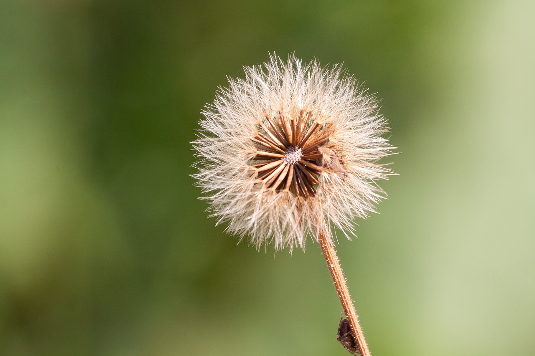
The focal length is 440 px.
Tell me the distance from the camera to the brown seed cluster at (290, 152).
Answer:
~5.0 cm.
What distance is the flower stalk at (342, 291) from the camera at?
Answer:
~4.5 cm.
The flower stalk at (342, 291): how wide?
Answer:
~0.1 cm.
